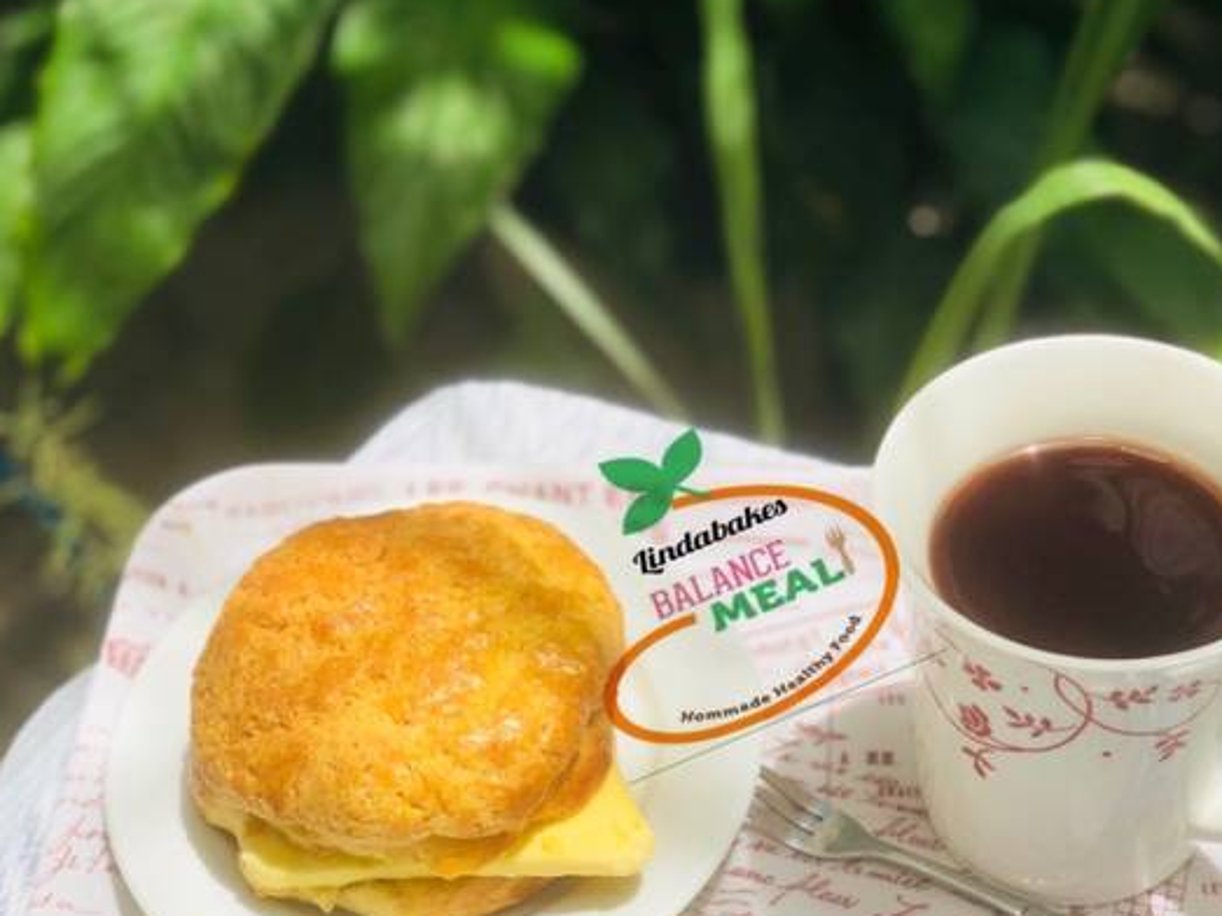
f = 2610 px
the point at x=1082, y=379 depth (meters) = 0.587
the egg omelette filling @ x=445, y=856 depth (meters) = 0.564
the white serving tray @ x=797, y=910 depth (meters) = 0.590
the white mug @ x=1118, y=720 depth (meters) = 0.535
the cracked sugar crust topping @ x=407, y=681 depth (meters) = 0.569
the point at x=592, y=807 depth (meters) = 0.577
